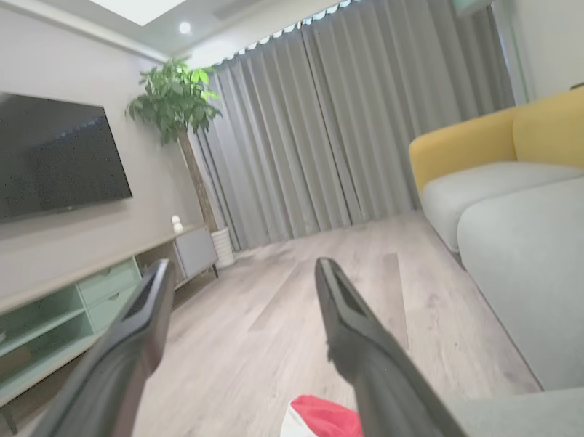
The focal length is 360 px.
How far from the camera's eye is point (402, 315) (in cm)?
145.2

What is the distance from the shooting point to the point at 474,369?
103.4 cm

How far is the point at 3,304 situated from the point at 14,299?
0.12 metres

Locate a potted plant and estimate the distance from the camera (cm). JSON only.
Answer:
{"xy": [173, 101], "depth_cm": 295.9}

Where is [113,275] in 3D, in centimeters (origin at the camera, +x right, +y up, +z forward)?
(-100.2, -32.1, 188.0)

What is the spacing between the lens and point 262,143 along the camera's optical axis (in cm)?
375.9

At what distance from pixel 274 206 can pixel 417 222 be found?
1458 mm

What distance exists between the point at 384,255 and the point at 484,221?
1131mm

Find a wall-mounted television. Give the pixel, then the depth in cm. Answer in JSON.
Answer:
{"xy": [25, 153], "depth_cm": 180.3}

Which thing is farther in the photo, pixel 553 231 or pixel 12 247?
pixel 12 247

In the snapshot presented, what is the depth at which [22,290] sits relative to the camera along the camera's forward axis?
1684 mm

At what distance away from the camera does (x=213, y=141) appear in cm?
387.3

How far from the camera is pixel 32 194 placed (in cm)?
178.2

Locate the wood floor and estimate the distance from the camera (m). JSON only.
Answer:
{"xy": [249, 327], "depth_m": 1.733}

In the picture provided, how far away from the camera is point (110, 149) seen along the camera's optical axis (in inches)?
96.58

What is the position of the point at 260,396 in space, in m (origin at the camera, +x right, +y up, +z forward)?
(-0.101, -0.592, 1.138)

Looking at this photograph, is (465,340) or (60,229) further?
(60,229)

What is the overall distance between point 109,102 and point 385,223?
8.224ft

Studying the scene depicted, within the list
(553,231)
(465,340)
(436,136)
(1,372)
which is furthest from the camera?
(436,136)

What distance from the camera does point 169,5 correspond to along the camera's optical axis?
9.534ft
